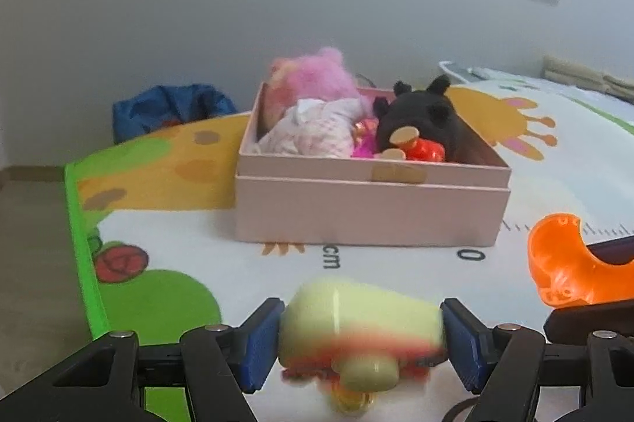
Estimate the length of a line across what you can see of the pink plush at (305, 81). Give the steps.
True span ≈ 8.1 cm
Opposite edges: (263, 98), (344, 67)
Span in the image = √((344 − 263)² + (98 − 67)²) = 87 px
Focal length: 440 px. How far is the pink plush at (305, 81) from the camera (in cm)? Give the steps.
Distance from the camera = focal length × true span ÷ span in the image = 440 × 8.1 ÷ 87 = 41.0 cm
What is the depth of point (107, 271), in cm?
25.5
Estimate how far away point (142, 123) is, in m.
1.166
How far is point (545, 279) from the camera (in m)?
0.172
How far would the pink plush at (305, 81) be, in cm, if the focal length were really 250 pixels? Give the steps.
Distance from the camera = focal length × true span ÷ span in the image = 250 × 8.1 ÷ 87 = 23.3 cm
